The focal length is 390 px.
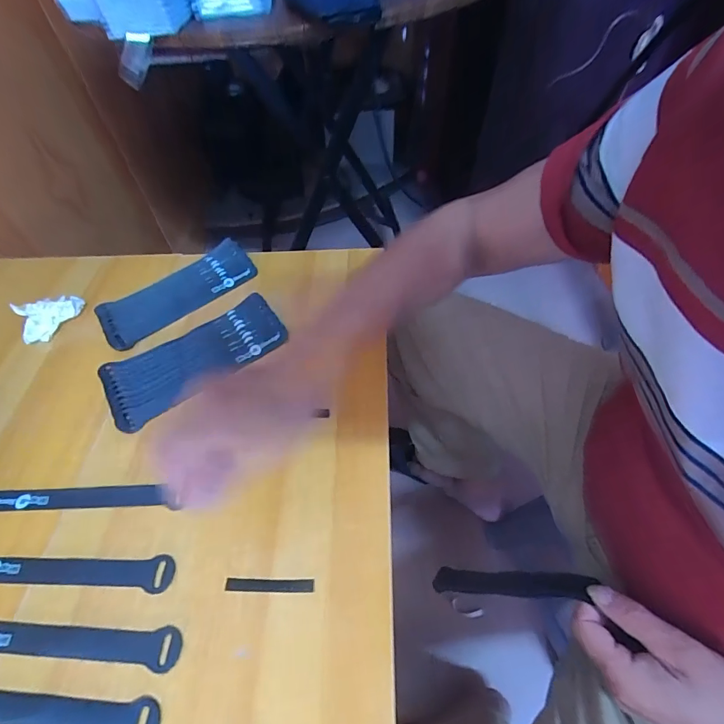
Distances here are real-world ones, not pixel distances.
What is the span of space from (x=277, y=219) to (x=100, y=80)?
2.006ft

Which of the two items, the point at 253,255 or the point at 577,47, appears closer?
the point at 253,255

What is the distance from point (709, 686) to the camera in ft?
0.816

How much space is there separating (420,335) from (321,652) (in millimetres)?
341

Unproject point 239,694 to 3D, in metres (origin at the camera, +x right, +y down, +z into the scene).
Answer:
(-0.086, 0.235, 0.272)

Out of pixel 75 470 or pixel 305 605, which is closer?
pixel 305 605

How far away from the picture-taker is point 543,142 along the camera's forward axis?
100.6cm

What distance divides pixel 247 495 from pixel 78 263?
0.461m

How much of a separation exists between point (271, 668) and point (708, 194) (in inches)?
16.14

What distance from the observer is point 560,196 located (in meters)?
0.279

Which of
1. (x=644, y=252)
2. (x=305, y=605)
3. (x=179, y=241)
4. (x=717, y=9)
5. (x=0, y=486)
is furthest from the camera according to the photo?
(x=179, y=241)

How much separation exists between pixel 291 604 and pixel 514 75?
107.5 centimetres

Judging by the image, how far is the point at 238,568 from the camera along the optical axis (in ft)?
1.047

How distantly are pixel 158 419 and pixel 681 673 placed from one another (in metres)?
0.473

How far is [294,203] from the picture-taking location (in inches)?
56.74

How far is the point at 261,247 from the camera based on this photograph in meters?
1.454

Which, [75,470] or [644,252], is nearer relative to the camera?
[644,252]

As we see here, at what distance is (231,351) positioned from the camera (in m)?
0.454

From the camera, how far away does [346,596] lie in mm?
303

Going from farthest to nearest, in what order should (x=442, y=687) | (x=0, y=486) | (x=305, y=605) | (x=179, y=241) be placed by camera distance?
(x=179, y=241) > (x=442, y=687) > (x=0, y=486) > (x=305, y=605)

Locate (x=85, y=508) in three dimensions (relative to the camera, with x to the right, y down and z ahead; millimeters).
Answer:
(-254, 134, 353)

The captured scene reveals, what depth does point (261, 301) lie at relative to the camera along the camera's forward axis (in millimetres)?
477

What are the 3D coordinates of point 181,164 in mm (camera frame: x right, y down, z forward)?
(-639, -696, 1361)
